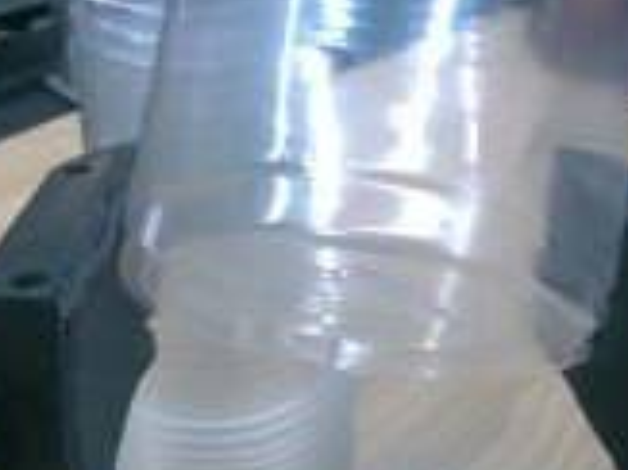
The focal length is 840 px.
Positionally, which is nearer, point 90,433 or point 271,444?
point 90,433

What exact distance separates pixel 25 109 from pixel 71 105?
10.6cm

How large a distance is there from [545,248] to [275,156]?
1.00 inches

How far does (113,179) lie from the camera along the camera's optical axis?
9.8cm

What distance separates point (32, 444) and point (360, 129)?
42 mm

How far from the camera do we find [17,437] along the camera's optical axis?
0.076 metres

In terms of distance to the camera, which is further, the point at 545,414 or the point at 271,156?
the point at 545,414

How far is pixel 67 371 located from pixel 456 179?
3.8 cm

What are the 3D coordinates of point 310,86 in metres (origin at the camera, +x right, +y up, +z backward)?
(0.000, 0.013, -0.074)

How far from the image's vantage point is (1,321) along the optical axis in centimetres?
7.2

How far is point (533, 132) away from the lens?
77 mm

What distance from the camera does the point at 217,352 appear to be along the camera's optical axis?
18.4 cm

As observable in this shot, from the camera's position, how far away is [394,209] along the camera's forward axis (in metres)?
0.072

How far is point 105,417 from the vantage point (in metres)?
0.085

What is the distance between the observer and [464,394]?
0.324m

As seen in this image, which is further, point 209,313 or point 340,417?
point 340,417

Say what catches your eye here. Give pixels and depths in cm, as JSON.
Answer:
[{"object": "cup", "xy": [387, 52], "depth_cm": 7.4}]

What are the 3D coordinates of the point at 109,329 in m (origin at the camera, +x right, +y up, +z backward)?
(-0.021, -0.010, -0.085)
